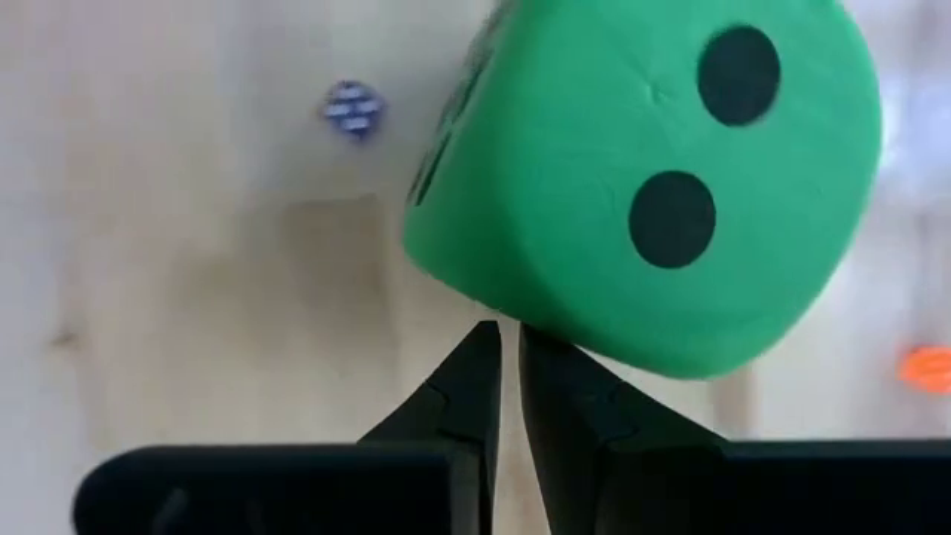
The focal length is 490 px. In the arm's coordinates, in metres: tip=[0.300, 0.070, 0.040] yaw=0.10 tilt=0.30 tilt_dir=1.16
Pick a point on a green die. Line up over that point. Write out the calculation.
Green die: at (639, 195)
Where the gripper would land: (482, 305)
Offset right in the image ≈ 0.011 m
Offset up in the image ≈ 0.032 m
Image right, in the arm's axes = (cos(yaw), sin(yaw)) = (cos(0.10), sin(0.10)) = (0.995, 0.100)
Image up, in the arm's axes = (-sin(yaw), cos(yaw)) = (-0.100, 0.995)
Move = offset right × image right + offset up × image up = 0.011 × (0.995, 0.100) + 0.032 × (-0.100, 0.995) = (0.008, 0.033) m
Goal = tip + move = (0.300, 0.070) + (0.008, 0.033) = (0.308, 0.103) m
Length of the move = √(0.008² + 0.033²) = 0.034 m
Lined up to begin with (within 0.02 m)? 0.034 ≥ 0.02, so no
